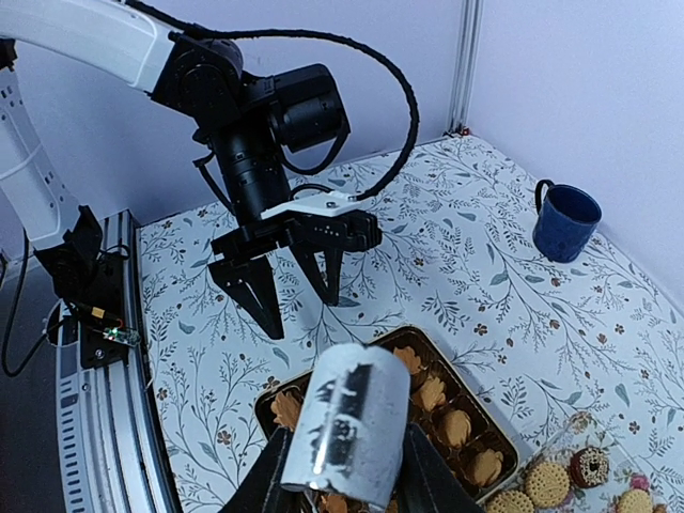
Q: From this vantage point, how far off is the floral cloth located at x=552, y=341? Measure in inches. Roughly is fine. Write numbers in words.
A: Fifteen inches.
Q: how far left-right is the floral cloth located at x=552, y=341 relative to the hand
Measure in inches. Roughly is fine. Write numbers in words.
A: Ten inches right.
